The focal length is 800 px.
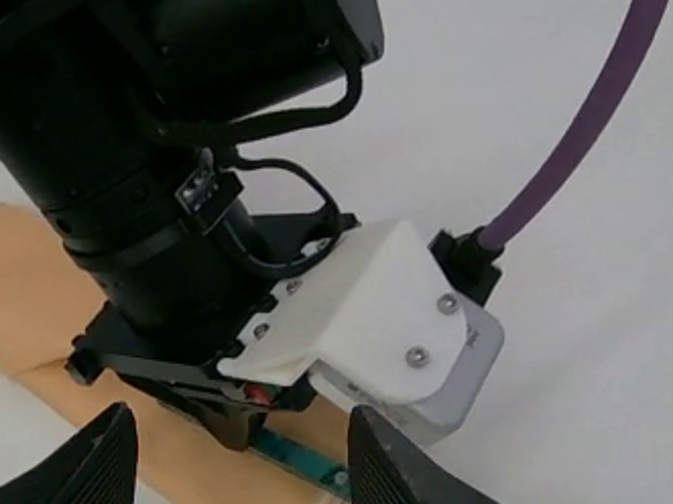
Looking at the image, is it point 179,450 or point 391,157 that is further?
point 391,157

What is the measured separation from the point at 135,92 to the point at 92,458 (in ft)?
0.447

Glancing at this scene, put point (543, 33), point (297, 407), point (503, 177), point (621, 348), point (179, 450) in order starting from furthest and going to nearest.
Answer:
point (543, 33) → point (503, 177) → point (621, 348) → point (179, 450) → point (297, 407)

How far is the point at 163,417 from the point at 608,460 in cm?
21.0

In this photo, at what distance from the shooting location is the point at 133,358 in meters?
0.263

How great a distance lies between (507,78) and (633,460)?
0.247 meters

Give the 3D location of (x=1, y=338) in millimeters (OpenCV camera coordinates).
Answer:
(-170, 43, 386)

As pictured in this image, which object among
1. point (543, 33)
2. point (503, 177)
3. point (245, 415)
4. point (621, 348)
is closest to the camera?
point (245, 415)

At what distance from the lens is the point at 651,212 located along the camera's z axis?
45.8cm

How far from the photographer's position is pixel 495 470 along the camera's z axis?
372 mm

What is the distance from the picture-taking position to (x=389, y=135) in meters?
0.486

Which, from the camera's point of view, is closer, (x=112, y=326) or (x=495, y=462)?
(x=112, y=326)

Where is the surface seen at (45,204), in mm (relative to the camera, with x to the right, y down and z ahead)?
(-89, -15, 237)

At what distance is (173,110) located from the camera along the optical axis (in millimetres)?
218

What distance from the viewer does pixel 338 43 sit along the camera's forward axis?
0.203m

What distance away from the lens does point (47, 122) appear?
0.705ft

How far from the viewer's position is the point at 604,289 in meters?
0.429

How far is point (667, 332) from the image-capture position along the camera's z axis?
1.363 feet

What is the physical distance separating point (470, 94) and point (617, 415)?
0.215m

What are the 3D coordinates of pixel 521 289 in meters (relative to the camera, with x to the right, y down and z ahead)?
(0.096, 0.021, 0.428)

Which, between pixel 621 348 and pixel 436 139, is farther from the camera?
pixel 436 139

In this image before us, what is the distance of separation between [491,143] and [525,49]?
0.267ft
